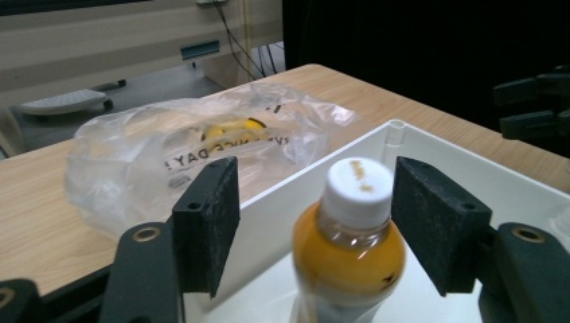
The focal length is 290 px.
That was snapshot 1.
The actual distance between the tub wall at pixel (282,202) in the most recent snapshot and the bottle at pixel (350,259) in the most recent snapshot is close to 13 cm.
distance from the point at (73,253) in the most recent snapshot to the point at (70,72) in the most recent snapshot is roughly 122 cm
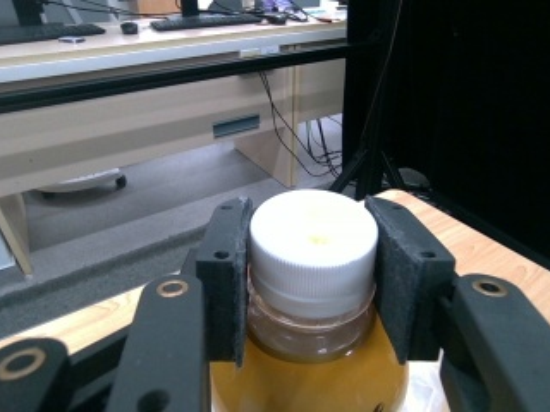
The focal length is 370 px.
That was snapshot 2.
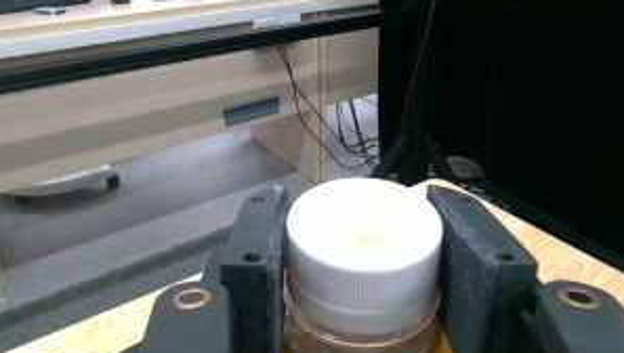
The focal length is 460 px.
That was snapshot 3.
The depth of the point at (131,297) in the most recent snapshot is 132 cm.
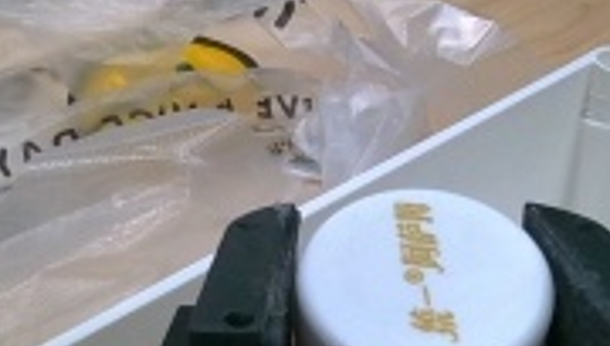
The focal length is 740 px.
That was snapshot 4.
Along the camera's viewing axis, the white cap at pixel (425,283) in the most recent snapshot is 8 cm out.
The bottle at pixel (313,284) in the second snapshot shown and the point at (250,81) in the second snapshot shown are 149 cm apart.
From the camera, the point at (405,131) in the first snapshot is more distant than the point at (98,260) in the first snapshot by 5 cm.
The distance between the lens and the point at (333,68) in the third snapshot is 169 cm.
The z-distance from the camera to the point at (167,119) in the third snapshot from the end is 137 cm.
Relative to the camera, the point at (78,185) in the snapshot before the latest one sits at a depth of 176 cm.
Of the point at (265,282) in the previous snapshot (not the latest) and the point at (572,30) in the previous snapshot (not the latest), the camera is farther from the point at (572,30) in the previous snapshot (not the latest).
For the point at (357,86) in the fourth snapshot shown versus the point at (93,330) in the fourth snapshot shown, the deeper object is the point at (357,86) in the fourth snapshot shown.
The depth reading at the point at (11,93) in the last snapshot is 34 cm.
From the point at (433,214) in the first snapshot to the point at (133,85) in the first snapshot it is 228 cm.
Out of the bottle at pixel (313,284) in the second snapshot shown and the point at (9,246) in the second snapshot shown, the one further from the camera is the point at (9,246) in the second snapshot shown.
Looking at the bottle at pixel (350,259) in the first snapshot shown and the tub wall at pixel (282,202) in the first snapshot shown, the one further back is the tub wall.
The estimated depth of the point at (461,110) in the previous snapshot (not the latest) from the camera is 161 cm.
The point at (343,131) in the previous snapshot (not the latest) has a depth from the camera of 196 cm.
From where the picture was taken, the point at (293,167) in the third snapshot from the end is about 177 cm away.
